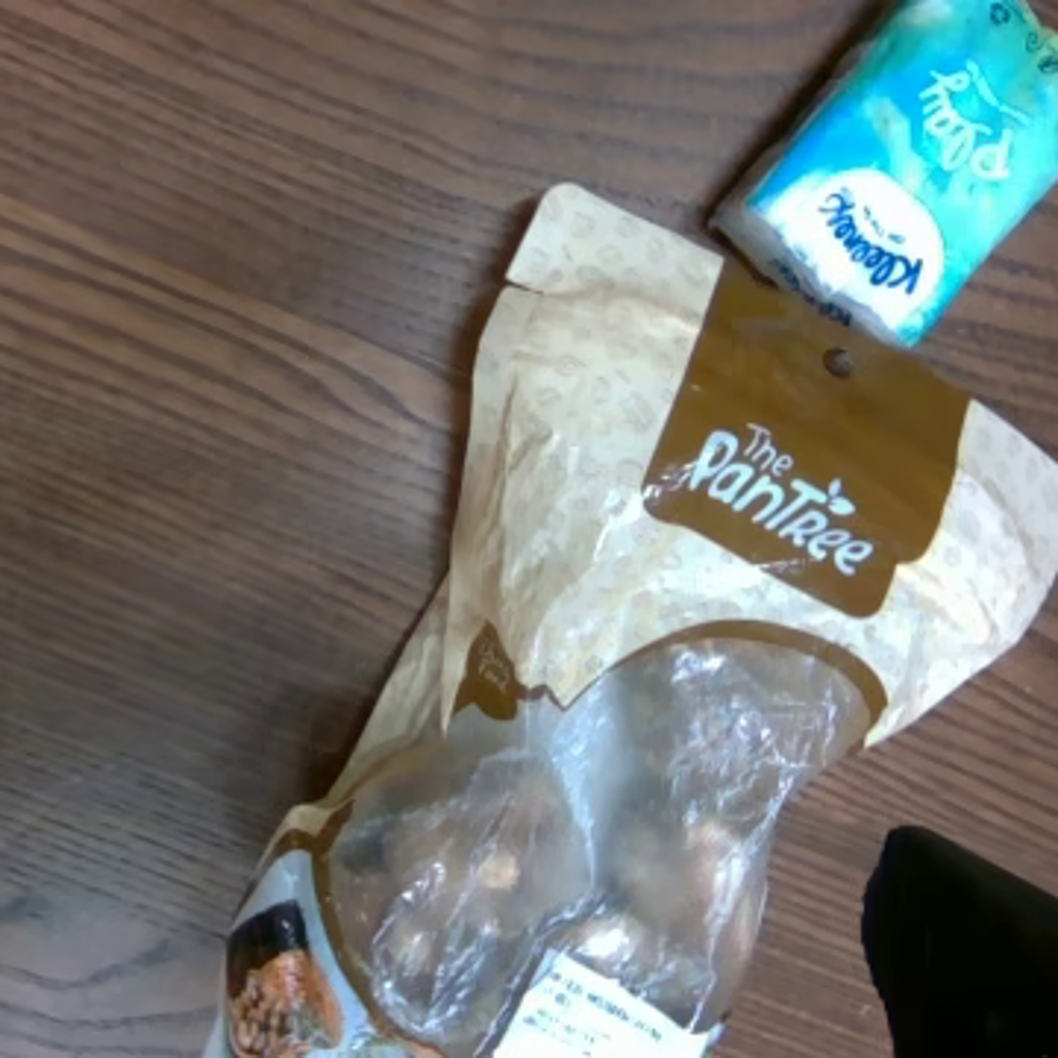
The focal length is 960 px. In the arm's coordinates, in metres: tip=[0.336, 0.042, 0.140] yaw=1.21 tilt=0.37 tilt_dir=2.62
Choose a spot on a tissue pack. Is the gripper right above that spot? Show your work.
Tissue pack: at (921, 148)
Going straight down, the gripper lands at: (364, 614)
Offset right in the image ≈ 0.120 m
Offset up in the image ≈ 0.109 m
Image right, in the arm's axes = (cos(yaw), sin(yaw)) = (cos(1.21), sin(1.21)) = (0.353, 0.936)
Image up, in the arm's axes = (-sin(yaw), cos(yaw)) = (-0.936, 0.353)
Move = offset right · image right + offset up · image up = 0.120 · (0.353, 0.936) + 0.109 · (-0.936, 0.353) = (-0.060, 0.151) m
Goal = tip + move = (0.336, 0.042) + (-0.060, 0.151) = (0.276, 0.193) m
Distance to move = √((-0.060)² + 0.151²) = 0.162 m
Lined up (within 0.02 m)? 0.162 ≥ 0.02, so no
